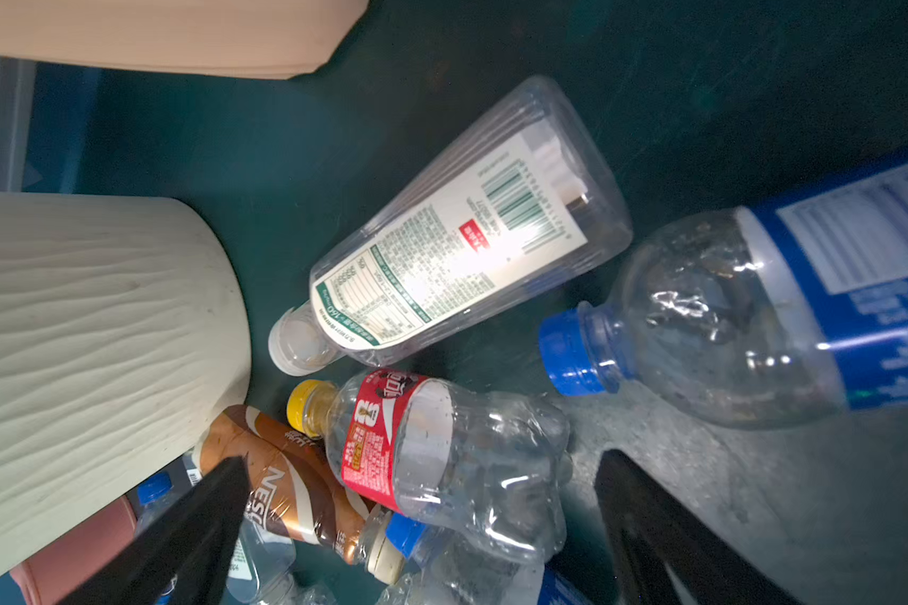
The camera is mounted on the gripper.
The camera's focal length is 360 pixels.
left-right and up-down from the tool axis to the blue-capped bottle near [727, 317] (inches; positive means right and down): 3.3, -1.3
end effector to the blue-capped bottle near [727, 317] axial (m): 0.017
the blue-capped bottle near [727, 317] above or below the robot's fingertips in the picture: above
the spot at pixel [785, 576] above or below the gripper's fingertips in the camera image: below
